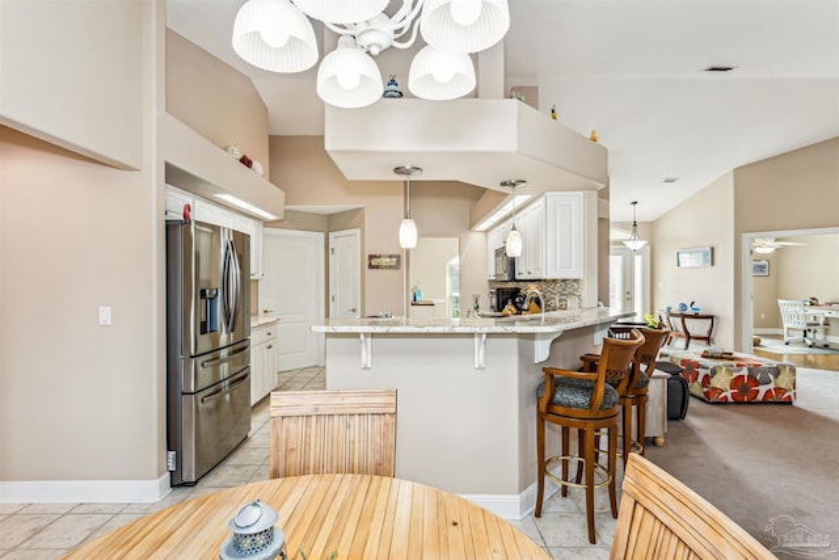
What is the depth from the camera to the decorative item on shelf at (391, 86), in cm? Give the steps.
Opposite edges: (393, 74), (393, 98)
True size across the line of sight ~ 15.1 cm
Size in pixels = 98 - 74 = 24 px
Focal length ~ 420 px
Distance = focal length * true size / size in pixels = 420 * 15.1 / 24 = 264.2 cm
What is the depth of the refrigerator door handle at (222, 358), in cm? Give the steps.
Opposite edges: (194, 367), (249, 351)
True size across the line of sight ~ 42.0 cm
Size in pixels = sqrt((249 - 194)**2 + (367 - 351)**2) = 57 px
Distance = focal length * true size / size in pixels = 420 * 42.0 / 57 = 309.5 cm
